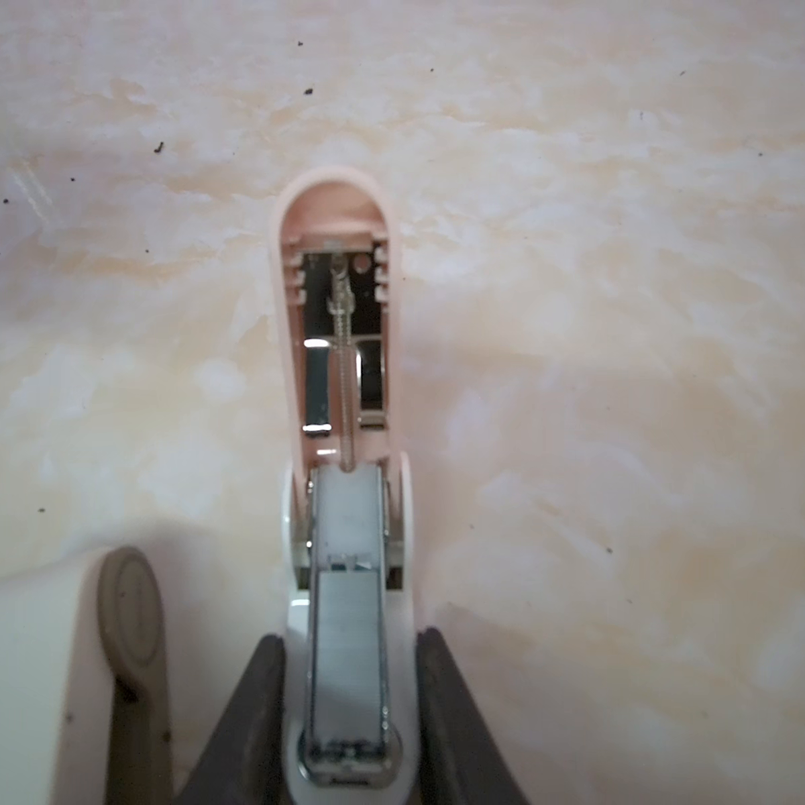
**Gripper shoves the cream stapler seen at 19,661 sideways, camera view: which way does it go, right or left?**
Left.

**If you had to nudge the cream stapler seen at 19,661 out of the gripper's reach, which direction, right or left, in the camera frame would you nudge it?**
Left.

